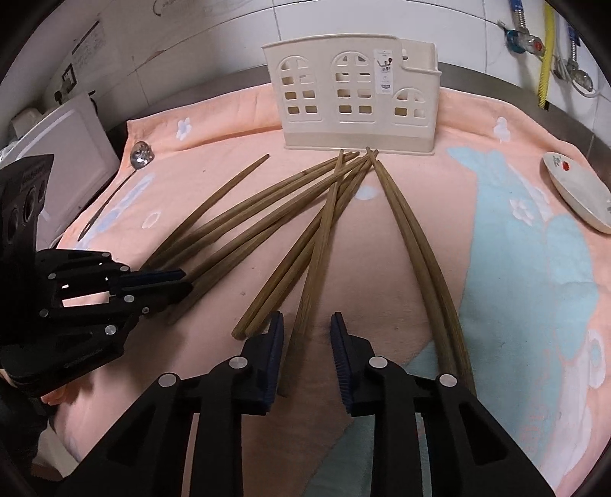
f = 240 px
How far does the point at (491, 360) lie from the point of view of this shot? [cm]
About 9.3 centimeters.

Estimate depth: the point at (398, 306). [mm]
About 128 millimeters.

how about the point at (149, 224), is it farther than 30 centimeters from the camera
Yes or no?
No.

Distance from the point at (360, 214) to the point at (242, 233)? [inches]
About 3.8 inches.

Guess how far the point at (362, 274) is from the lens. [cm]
About 14.6 centimeters.

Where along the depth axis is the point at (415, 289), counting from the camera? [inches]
About 5.2 inches.

